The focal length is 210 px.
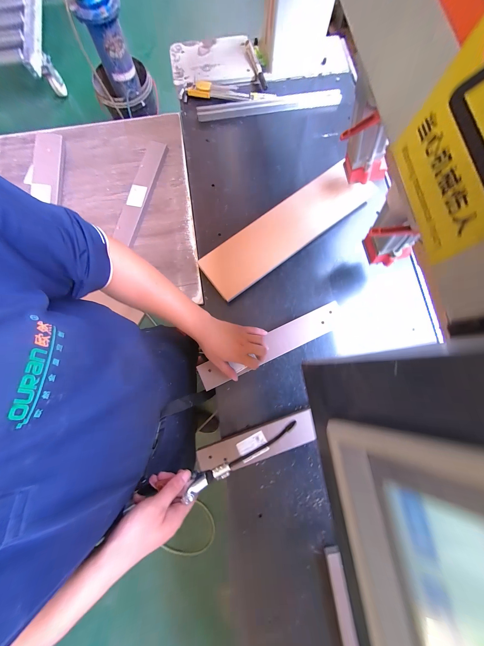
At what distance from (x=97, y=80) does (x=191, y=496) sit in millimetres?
1890

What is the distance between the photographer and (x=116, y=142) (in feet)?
1.988

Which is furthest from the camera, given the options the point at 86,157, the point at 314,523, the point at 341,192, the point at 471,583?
the point at 86,157

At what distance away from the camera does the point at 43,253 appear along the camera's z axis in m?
0.224

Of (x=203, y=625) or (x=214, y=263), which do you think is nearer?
(x=214, y=263)

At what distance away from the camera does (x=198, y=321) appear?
385 mm

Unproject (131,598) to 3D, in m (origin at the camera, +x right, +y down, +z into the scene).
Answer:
(-0.626, 1.554, 1.176)

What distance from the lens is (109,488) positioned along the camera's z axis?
0.242 meters

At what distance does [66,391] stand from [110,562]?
22.7 cm

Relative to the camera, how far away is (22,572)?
156 millimetres

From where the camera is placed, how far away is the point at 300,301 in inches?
20.49

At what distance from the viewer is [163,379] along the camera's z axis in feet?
1.250

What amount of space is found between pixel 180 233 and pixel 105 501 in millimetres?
536

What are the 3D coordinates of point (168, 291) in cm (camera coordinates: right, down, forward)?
(-12.5, -5.4, 35.4)

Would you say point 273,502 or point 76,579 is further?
point 273,502

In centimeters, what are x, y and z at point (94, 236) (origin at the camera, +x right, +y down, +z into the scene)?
(-21.0, -12.4, 29.7)

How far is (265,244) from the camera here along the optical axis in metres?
0.509

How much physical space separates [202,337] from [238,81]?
0.792 meters

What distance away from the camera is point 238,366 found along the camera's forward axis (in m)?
0.467

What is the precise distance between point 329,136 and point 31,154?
86.7cm

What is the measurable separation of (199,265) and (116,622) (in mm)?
1945

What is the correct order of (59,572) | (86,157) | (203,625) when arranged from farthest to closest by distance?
(203,625)
(86,157)
(59,572)
